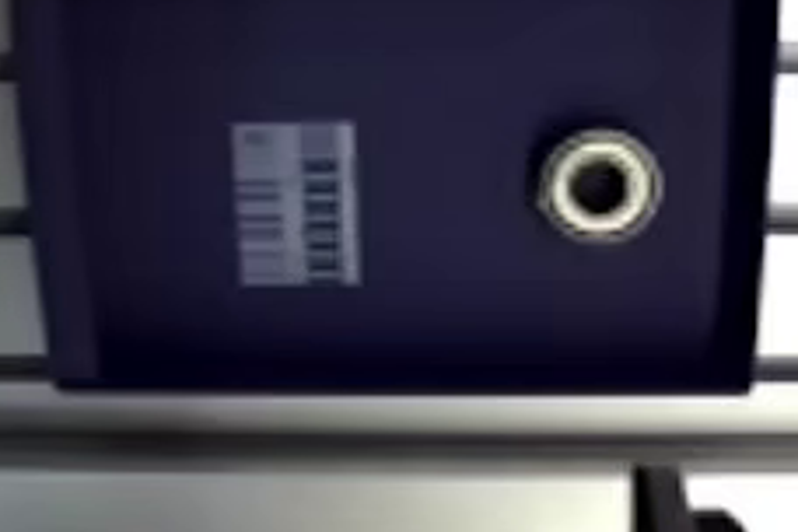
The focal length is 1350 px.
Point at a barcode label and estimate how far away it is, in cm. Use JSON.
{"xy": [295, 155], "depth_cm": 38.3}
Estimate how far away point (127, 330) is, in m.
0.403
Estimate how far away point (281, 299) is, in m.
0.401
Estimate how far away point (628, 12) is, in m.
0.368
